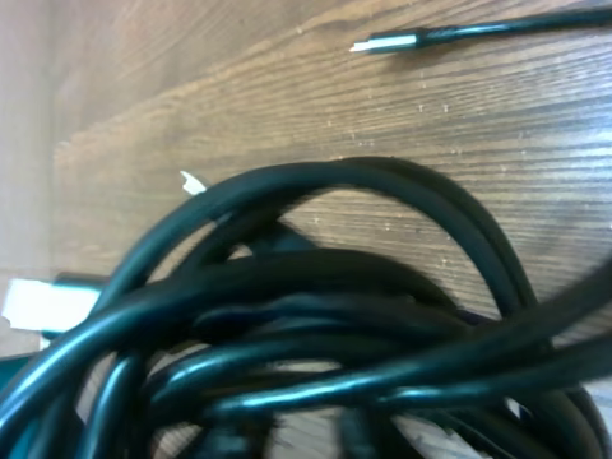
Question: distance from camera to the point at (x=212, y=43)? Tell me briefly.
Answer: Measured from the camera, the point at (x=212, y=43) is 32.9 cm away.

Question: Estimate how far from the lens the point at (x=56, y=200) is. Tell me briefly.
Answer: Measured from the camera, the point at (x=56, y=200) is 72.4 cm away.

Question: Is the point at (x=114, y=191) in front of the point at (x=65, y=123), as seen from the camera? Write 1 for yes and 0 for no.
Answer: 1

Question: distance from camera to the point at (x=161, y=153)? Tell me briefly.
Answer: The point at (x=161, y=153) lies at roughly 40.0 cm from the camera.

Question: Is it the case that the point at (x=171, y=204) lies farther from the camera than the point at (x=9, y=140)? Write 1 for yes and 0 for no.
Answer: 0

